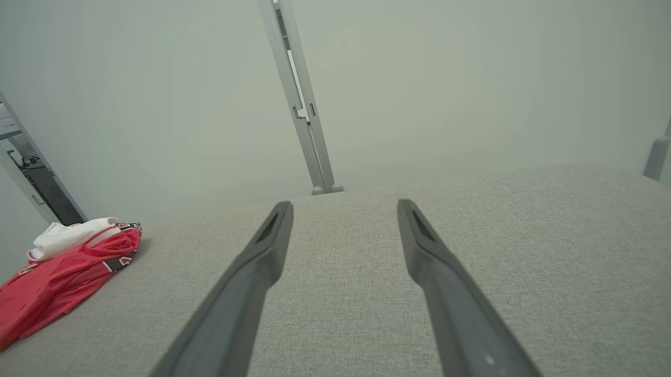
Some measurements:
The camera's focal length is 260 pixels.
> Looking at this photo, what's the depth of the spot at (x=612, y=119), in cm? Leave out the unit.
64.1
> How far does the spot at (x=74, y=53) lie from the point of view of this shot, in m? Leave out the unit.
0.732
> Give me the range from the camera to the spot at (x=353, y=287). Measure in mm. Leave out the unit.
274
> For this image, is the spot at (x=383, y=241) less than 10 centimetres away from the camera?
No.
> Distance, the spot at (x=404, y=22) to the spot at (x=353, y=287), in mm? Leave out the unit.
621
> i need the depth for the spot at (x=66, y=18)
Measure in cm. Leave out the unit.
69.0
